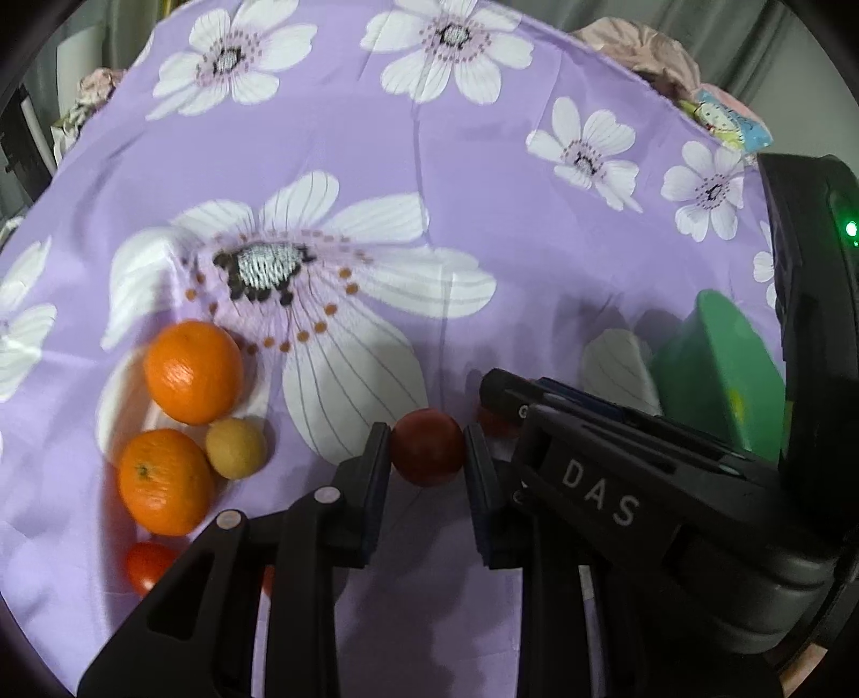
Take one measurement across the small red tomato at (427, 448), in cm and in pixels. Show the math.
Physical size ≈ 2.7 cm
Edge pixels: (414, 411), (440, 483)
Apparent size = √((440 − 414)² + (483 − 411)²) = 77 px
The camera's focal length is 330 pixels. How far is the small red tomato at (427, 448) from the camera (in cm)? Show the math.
Distance = focal length × physical size ÷ apparent size = 330 × 2.7 ÷ 77 = 11.6 cm
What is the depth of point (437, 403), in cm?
16.2
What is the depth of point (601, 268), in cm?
24.8
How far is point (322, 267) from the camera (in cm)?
15.0
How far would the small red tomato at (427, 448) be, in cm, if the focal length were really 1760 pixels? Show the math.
Distance = focal length × physical size ÷ apparent size = 1760 × 2.7 ÷ 77 = 61.7 cm
